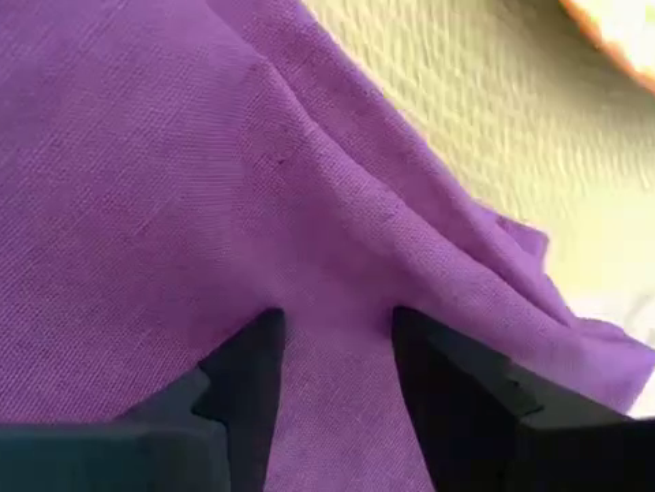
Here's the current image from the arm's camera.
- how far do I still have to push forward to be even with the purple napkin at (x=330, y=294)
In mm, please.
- 7 millimeters
